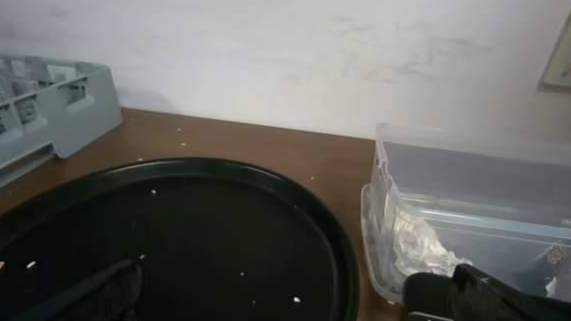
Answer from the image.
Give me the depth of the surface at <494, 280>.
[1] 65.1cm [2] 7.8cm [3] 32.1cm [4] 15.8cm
2
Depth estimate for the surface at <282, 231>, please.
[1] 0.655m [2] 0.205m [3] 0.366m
3
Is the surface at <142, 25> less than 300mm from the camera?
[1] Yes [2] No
2
